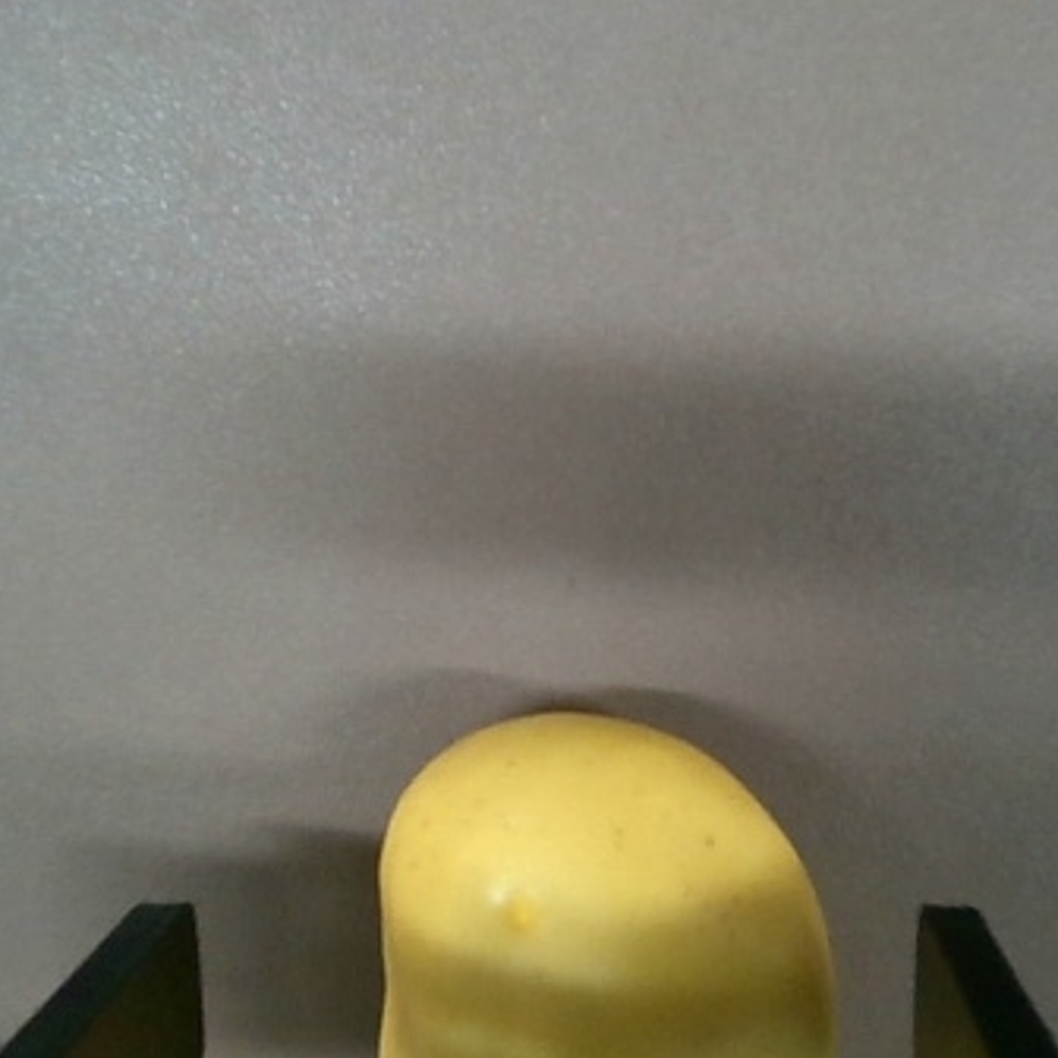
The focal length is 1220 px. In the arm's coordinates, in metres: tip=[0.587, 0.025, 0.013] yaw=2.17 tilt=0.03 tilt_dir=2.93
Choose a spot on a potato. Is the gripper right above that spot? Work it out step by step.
Potato: pixel (602, 999)
Where the gripper would land: (559, 987)
Error right in the picture: about 0.007 m
Error up in the picture: about 0.015 m
Picture right, in the arm's axes = (cos(yaw), sin(yaw)) = (cos(2.17), sin(2.17)) = (-0.564, 0.826)
Picture up, in the arm's axes = (-sin(yaw), cos(yaw)) = (-0.826, -0.564)
Move = error right * picture right + error up * picture up = 0.007 * (-0.564, 0.826) + 0.015 * (-0.826, -0.564) = (-0.016, -0.003) m
Target = tip + move = (0.587, 0.025) + (-0.016, -0.003) = (0.571, 0.022) m
Length of the move = sqrt((-0.016)^2 + (-0.003)^2) = 0.016 m
Lined up (within 0.02 m)? 0.016 < 0.02, so yes
